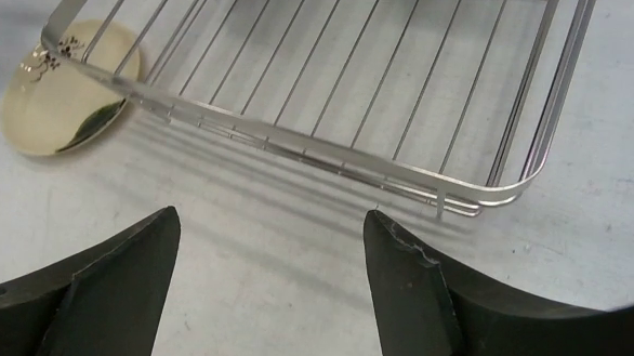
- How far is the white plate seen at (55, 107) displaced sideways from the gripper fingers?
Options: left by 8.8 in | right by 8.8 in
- left by 8.8 in
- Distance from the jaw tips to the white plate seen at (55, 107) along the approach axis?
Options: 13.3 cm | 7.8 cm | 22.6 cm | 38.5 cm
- 22.6 cm
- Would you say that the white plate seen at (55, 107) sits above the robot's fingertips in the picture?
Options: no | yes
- yes
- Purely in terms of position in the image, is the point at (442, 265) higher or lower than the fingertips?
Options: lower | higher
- lower
